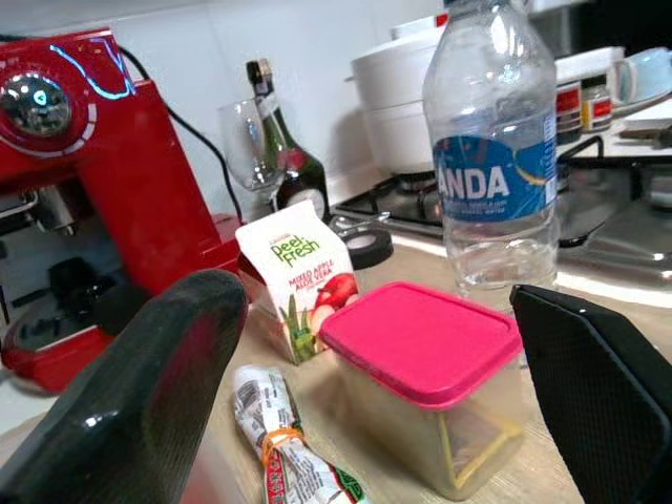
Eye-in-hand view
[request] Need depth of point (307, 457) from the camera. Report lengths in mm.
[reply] Close to 198 millimetres.
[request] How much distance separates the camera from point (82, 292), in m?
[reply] Looks like 0.458 metres.
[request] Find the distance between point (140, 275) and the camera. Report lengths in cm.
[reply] The camera is 40.4 centimetres from point (140, 275).
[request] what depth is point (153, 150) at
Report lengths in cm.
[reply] Point (153, 150) sits about 40.3 centimetres away.
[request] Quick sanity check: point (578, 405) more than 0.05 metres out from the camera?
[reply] yes
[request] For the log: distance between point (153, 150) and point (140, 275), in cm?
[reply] Roughly 11.9 centimetres.
